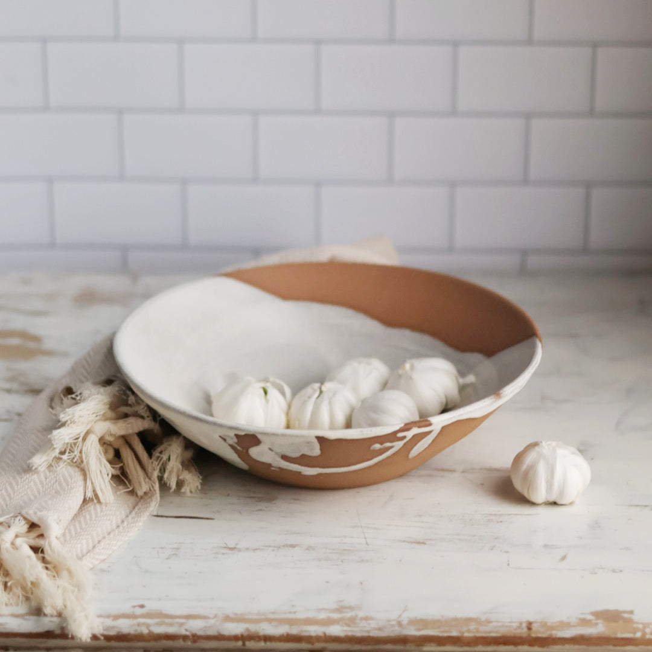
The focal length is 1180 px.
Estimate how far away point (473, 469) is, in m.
0.769
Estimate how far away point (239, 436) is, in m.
0.679
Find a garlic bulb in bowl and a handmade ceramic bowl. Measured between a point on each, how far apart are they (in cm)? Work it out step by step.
Garlic bulb in bowl: at (429, 384), depth ≈ 78.1 cm
Handmade ceramic bowl: at (258, 320), depth ≈ 90.6 cm
Offset across the image ≈ 12.8 cm
Depth offset = 90.6 − 78.1 = 12.5 cm
Total distance = √(offset across the image² + depth offset²) = √(12.8² + 12.5²) = 17.9 cm
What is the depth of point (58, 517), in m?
0.684
